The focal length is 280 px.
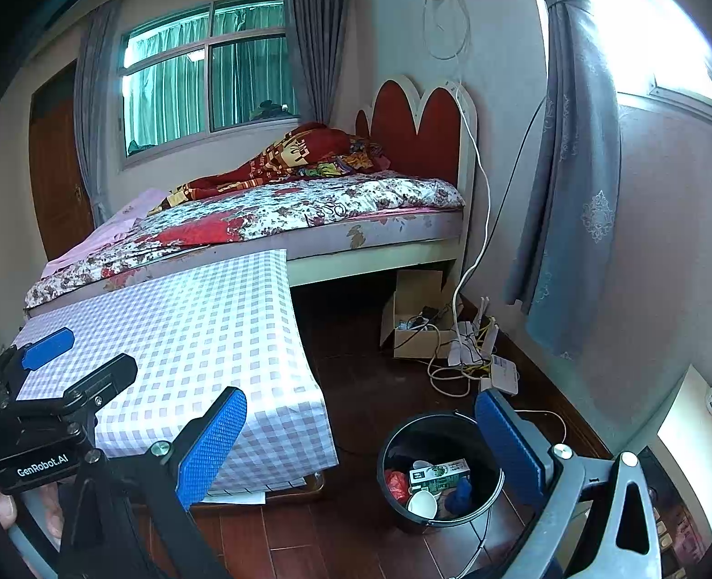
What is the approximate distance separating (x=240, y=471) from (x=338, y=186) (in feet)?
3.638

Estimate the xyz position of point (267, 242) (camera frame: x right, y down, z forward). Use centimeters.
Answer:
(-26.7, -14.4, 81.0)

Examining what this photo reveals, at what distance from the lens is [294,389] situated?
33.8 centimetres

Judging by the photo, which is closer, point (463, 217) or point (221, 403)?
point (221, 403)

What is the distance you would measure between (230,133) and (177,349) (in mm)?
2039

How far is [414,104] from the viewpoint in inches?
43.88

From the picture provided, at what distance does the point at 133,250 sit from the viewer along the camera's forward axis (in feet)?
2.311

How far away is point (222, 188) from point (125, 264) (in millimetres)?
939

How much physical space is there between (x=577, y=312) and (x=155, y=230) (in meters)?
1.313

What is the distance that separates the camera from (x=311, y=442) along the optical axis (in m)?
0.368

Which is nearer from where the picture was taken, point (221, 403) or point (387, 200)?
point (221, 403)

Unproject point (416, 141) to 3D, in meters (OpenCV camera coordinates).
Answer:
(0.285, -0.711, 1.188)

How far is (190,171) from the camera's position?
178.1 centimetres

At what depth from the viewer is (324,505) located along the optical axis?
0.528 m

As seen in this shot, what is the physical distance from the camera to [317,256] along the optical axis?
2.945 feet

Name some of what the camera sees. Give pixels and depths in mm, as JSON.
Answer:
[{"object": "green-white carton", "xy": [439, 474], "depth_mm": 475}]

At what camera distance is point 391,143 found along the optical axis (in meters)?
1.438

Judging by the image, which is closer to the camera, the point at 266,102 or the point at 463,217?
the point at 463,217
